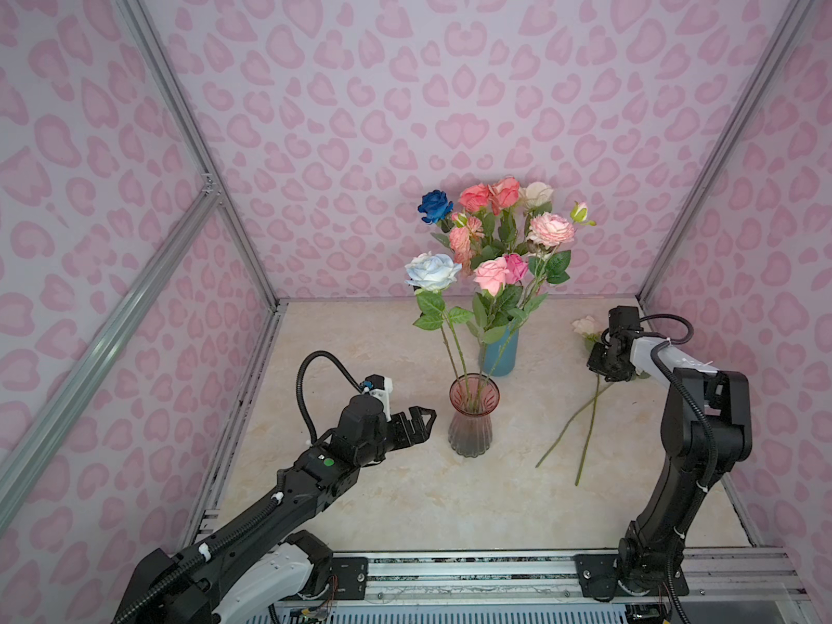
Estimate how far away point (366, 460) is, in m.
0.66
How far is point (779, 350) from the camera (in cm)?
79.2
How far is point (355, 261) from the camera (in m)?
1.16
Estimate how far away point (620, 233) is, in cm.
109.4
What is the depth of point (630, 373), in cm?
91.4
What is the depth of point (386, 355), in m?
1.10
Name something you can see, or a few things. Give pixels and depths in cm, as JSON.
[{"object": "blue artificial rose", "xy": [436, 207], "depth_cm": 79.3}, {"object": "red ribbed glass vase", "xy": [473, 397], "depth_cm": 82.3}, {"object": "pink carnation spray stem", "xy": [462, 237], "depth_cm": 76.3}, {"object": "coral pink artificial rose", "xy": [473, 197], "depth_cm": 81.4}]
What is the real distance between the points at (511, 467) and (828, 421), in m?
0.58
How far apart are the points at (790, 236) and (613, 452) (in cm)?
56.4
